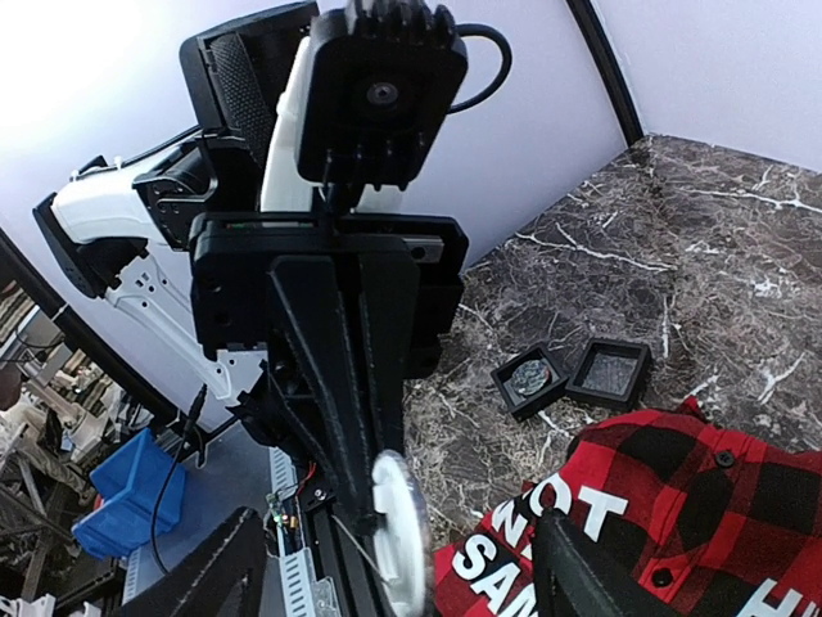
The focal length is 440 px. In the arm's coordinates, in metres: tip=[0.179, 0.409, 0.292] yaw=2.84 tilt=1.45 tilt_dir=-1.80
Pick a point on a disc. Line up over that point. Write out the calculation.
Disc: at (396, 527)
Spot straight below the gripper: (400, 532)
Error right in the picture ≈ 0.001 m
Error up in the picture ≈ -0.001 m
Picture right, in the arm's axes = (cos(yaw), sin(yaw)) = (cos(2.84), sin(2.84)) = (-0.955, 0.297)
Picture up, in the arm's axes = (-sin(yaw), cos(yaw)) = (-0.297, -0.955)
Move = error right · picture right + error up · picture up = 0.001 · (-0.955, 0.297) + (-0.001) · (-0.297, -0.955) = (-0.001, 0.001) m
Target = tip + move = (0.179, 0.409) + (-0.001, 0.001) = (0.178, 0.410) m
Length of the move = √((-0.001)² + 0.001²) = 0.001 m
Lined up to begin with (within 0.02 m)? 0.001 < 0.02, so yes
